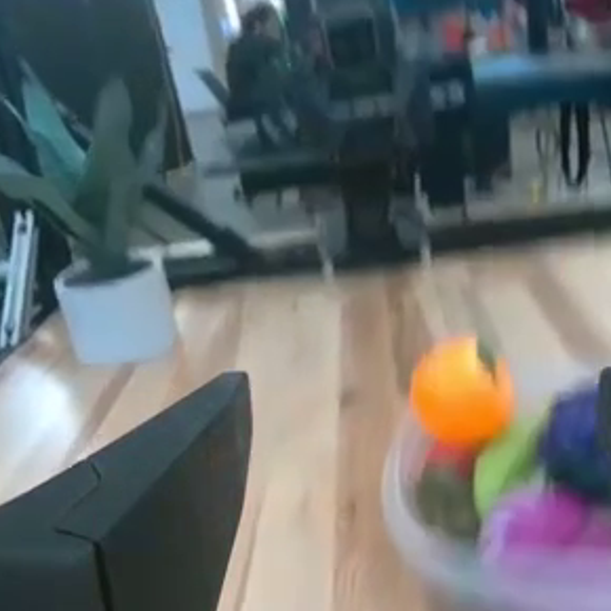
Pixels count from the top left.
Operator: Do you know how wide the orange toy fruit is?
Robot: Approx. 2.0 in.
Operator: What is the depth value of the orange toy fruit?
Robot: Approx. 13.6 in.
